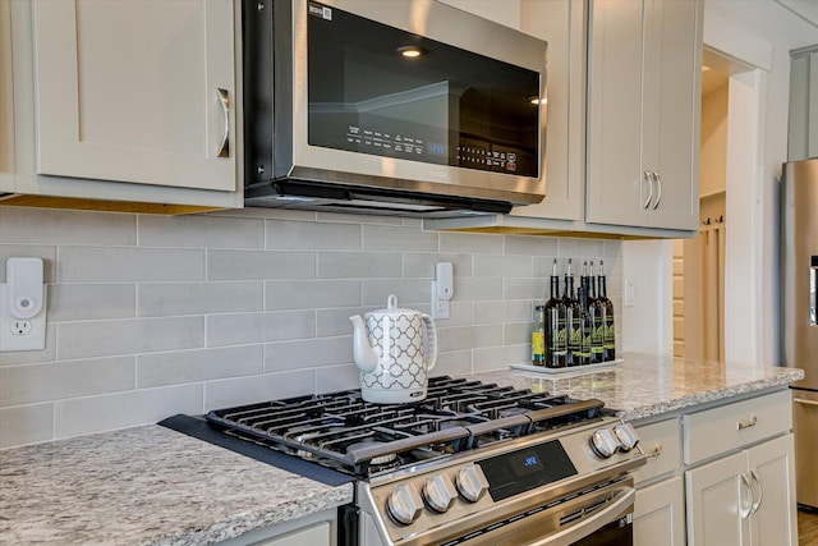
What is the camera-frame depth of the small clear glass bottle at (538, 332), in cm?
240.2
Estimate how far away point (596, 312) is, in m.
2.476
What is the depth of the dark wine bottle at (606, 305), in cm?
251.8
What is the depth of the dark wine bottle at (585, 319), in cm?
242.6
